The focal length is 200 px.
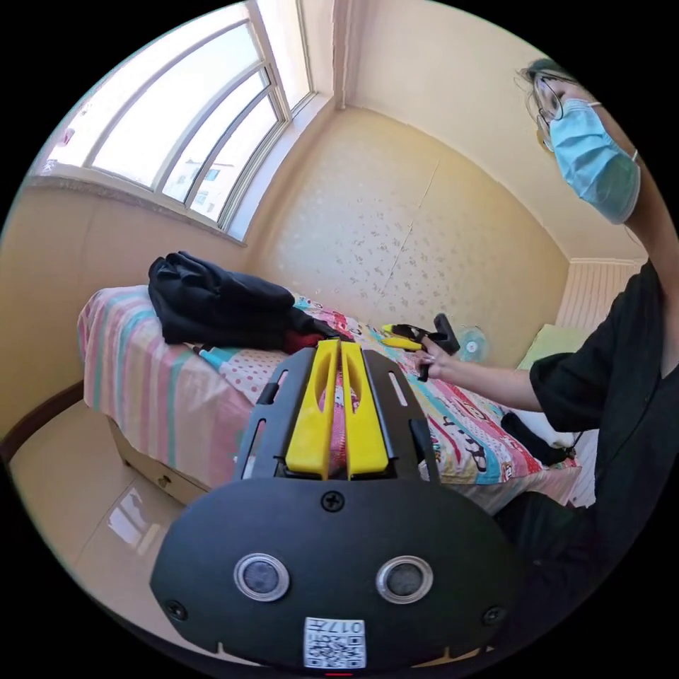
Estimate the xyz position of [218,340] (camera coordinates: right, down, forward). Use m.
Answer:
(-0.250, -0.008, 0.351)

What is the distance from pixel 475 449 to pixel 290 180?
7.861 feet

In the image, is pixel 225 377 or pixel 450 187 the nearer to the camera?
pixel 225 377

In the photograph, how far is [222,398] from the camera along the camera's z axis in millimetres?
281

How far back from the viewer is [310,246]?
1769 millimetres

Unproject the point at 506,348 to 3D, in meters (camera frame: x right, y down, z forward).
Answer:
(2.064, 0.047, 2.034)

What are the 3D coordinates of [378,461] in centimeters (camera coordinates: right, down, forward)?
(1.2, 4.0, 6.1)

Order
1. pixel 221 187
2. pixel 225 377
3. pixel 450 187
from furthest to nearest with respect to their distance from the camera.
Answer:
pixel 450 187, pixel 221 187, pixel 225 377

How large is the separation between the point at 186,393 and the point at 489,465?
2.253 feet

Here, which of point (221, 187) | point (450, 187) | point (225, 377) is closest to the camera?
point (225, 377)

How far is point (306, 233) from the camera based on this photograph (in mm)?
1732

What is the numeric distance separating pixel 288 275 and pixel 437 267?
59.40 inches

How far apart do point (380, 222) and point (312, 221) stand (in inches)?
26.31

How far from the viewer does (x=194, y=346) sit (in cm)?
31.4

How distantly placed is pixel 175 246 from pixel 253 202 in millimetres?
820

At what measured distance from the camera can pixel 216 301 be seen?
1.126 feet

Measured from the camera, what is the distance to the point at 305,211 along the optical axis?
1673mm

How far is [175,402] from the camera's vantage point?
0.840 feet

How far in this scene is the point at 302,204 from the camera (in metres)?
1.647

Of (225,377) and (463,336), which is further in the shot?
(463,336)

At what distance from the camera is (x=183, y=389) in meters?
0.263

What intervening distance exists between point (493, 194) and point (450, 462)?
2.822 m
